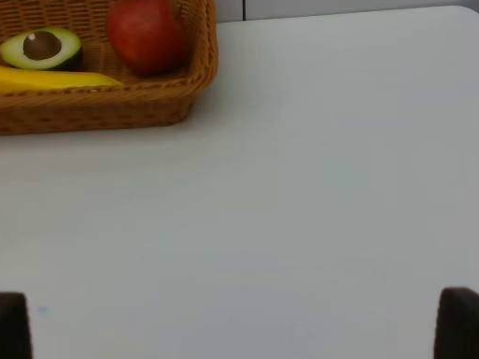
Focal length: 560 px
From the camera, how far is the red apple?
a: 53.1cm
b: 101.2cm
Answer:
a
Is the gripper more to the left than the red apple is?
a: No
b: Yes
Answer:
a
